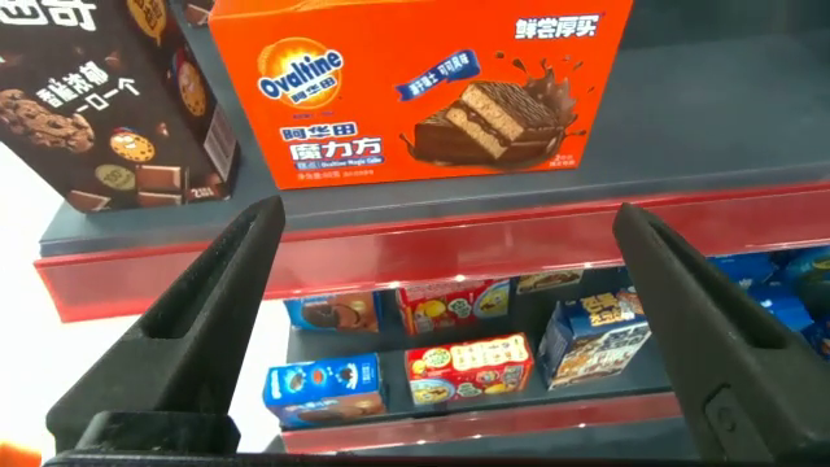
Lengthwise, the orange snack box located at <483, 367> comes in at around 0.122 m.
